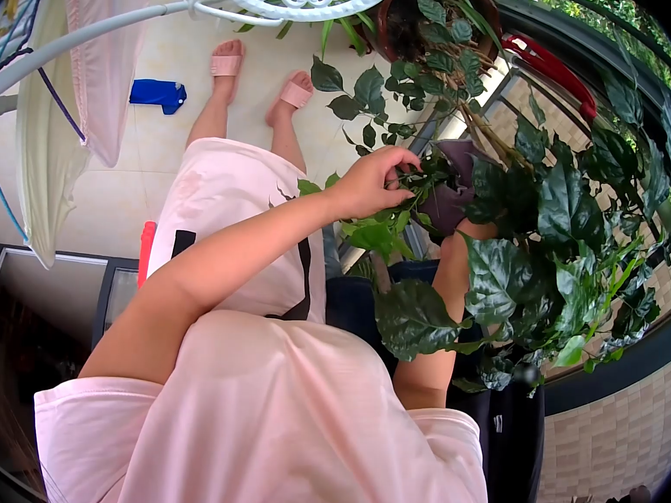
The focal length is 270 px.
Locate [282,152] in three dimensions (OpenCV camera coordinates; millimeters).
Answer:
(-142, -272, 681)

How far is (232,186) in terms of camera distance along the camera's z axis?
481 millimetres

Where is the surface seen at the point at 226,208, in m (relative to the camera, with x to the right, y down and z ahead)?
(-0.202, -0.081, 0.461)

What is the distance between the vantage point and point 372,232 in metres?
0.25

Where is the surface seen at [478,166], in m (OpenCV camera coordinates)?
(0.146, -0.086, 0.230)

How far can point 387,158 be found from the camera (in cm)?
30.2

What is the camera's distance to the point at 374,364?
223 millimetres

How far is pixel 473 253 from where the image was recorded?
0.573 ft

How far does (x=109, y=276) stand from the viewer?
1.22 m

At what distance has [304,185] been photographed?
0.35 meters

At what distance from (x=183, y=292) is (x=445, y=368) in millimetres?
349

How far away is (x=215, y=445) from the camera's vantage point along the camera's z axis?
11.3cm

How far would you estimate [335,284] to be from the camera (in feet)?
1.76

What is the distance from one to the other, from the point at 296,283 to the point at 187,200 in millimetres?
247
